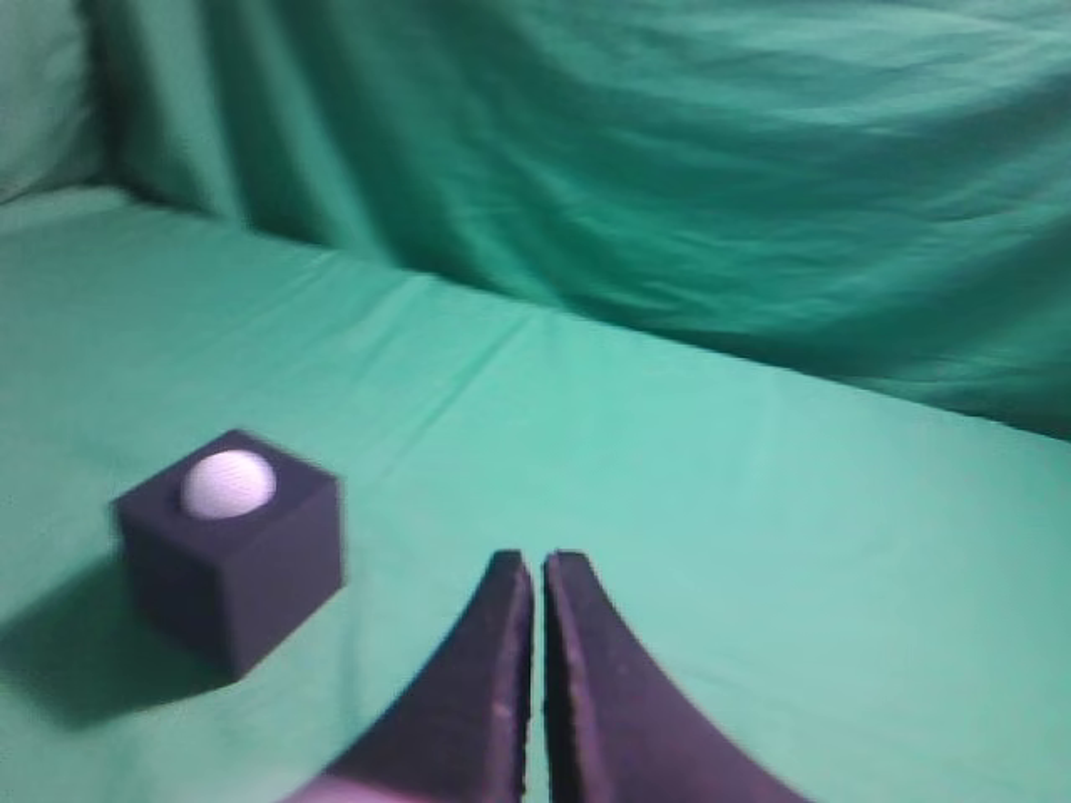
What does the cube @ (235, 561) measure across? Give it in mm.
Approximately 117 mm.

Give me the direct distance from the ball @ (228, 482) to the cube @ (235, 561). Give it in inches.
Somewhere around 1.7 in.

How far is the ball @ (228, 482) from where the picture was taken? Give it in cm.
Around 41.3 cm.

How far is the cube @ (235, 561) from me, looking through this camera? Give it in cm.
38.9 cm, roughly.

